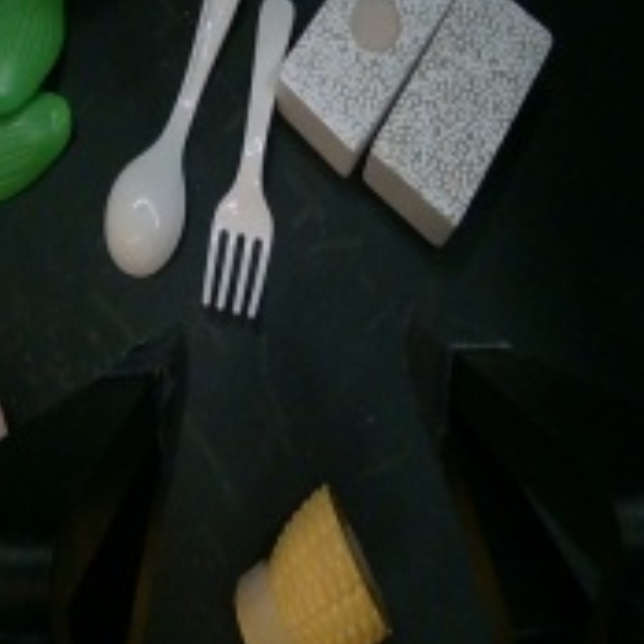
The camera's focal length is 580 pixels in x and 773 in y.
Who's farther from the camera here, the surface at (349,627) or the surface at (231,564)? Answer in JSON.
=> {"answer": "surface at (231,564)"}
What depth would a depth sensor at the camera report for the surface at (201,105)? (Unit: cm) Answer in JSON.
=> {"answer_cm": 25.9}
Distance of the surface at (323,68) from the lens? (Unit: cm) Answer in JSON.
=> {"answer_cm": 24.2}
For the log: distance between the surface at (594,116) and the surface at (201,105)? (Unit: cm) Answer in JSON.
=> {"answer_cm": 18.2}
Quick one: depth of the surface at (360,186)? (Unit: cm) Answer in JSON.
=> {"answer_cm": 26.1}
Find the distance between the surface at (186,57) and the camera. (Unit: cm) Answer in JSON.
=> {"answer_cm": 26.3}
What's the camera's distance to the surface at (594,116)? (Unit: cm) Answer in JSON.
=> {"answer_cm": 27.7}
